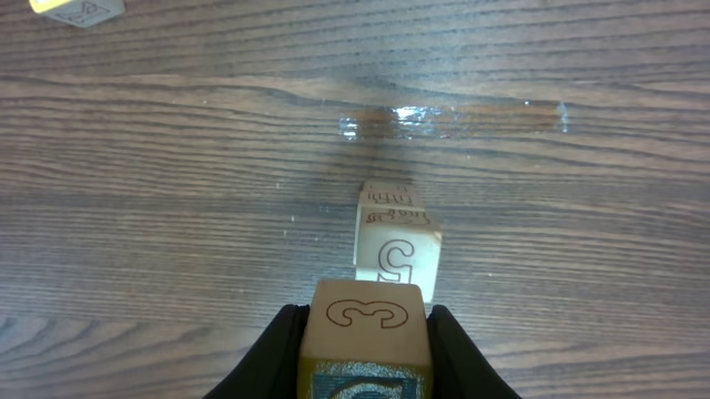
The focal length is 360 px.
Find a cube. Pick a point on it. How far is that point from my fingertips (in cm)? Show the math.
Where the fingertips would meet: at (352, 327), depth ≈ 9.5 cm
Cube: at (366, 355), depth ≈ 7.5 cm
Forward = object depth - fingertip depth = 7.5 - 9.5 = -2.0 cm
Right of the fingertips ≈ 0.3 cm
Down from the fingertips ≈ -0.1 cm
Distance = √(forward² + right² + down²) = √((-2.0)² + 0.3² + (-0.1)²) = 2.0 cm
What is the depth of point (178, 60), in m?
0.209
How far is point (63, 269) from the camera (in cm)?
24.2
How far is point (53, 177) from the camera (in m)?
0.228
